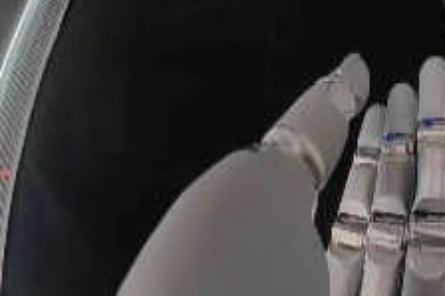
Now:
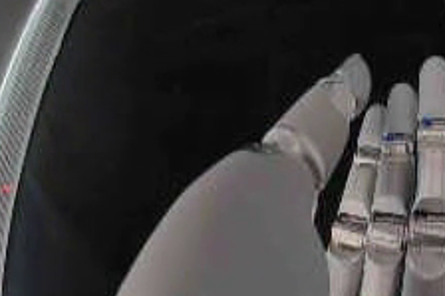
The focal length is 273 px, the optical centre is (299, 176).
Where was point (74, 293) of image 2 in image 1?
[74, 272]
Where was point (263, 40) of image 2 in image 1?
[261, 24]
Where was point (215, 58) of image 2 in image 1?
[214, 41]
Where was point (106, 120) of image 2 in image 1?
[105, 102]
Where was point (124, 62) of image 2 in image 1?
[123, 45]
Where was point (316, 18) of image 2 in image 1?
[314, 3]
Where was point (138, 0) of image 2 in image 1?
out of view
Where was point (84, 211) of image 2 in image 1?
[83, 192]
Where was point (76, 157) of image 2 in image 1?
[75, 139]
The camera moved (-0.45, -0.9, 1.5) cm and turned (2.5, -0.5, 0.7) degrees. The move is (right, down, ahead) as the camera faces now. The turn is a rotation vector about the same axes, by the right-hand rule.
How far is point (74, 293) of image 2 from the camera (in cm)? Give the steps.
Same point in image 1: (74, 272)
Lens distortion: too large to triangulate
Depth ≈ 62.0 cm
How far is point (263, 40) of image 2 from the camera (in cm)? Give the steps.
Same point in image 1: (261, 24)
Lens distortion: too large to triangulate
Depth ≈ 71.7 cm
